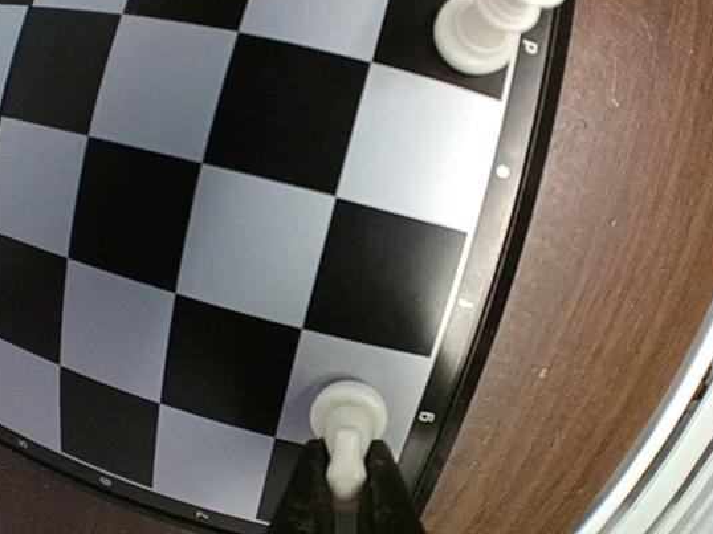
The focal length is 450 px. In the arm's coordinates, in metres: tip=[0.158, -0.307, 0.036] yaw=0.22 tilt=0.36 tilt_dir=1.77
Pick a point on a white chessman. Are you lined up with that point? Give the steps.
White chessman: at (496, 9)
Going straight down, the gripper lands at: (346, 460)
Error right in the image ≈ 0.026 m
Error up in the image ≈ 0.093 m
Image right, in the arm's axes = (cos(yaw), sin(yaw)) = (cos(0.22), sin(0.22)) = (0.976, 0.218)
Image up, in the arm's axes = (-sin(yaw), cos(yaw)) = (-0.218, 0.976)
Move = error right × image right + error up × image up = 0.026 × (0.976, 0.218) + 0.093 × (-0.218, 0.976) = (0.005, 0.096) m
New position = tip + move = (0.158, -0.307) + (0.005, 0.096) = (0.163, -0.211) m
Distance to move = √(0.005² + 0.096²) = 0.096 m
Lined up (within 0.02 m)? 0.096 ≥ 0.02, so no
